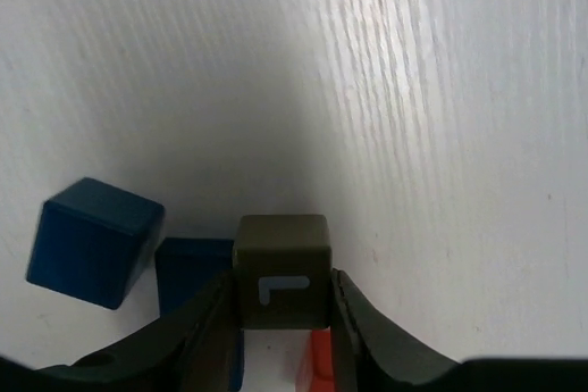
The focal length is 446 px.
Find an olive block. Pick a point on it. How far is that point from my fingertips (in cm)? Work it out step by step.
Where the fingertips would meet: pixel (284, 280), depth ≈ 14.9 cm
Olive block: pixel (283, 273), depth ≈ 13.3 cm
Ahead = object depth - fingertip depth = 13.3 - 14.9 = -1.6 cm
Right of the fingertips ≈ 0.0 cm
Down from the fingertips ≈ -0.4 cm
Distance = sqrt(ahead^2 + right^2 + down^2) = sqrt((-1.6)^2 + 0.0^2 + (-0.4)^2) = 1.6 cm
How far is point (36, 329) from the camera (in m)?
0.178
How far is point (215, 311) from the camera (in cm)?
10.8
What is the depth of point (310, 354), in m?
0.169
